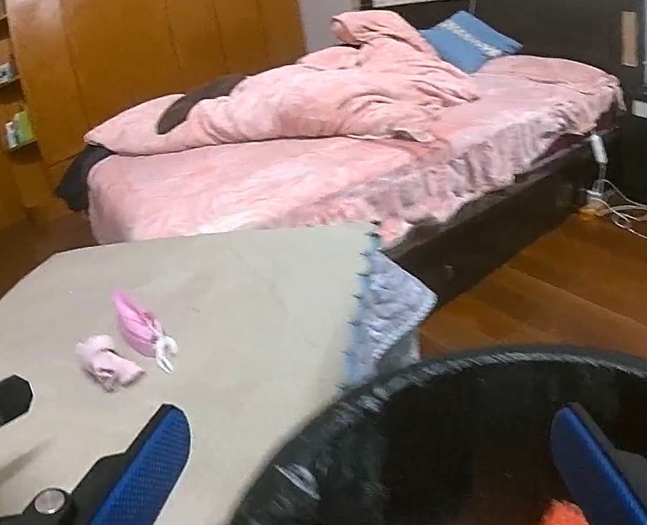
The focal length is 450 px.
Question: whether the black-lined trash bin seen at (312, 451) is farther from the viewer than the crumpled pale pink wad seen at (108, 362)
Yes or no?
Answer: No.

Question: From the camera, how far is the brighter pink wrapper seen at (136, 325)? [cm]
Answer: 39.5 centimeters.

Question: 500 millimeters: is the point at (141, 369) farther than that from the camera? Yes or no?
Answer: No.

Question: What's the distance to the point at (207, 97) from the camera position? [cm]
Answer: 141.6 centimeters.

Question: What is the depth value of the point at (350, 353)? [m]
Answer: 0.388 meters.

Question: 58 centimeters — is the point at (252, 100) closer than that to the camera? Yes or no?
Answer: No.

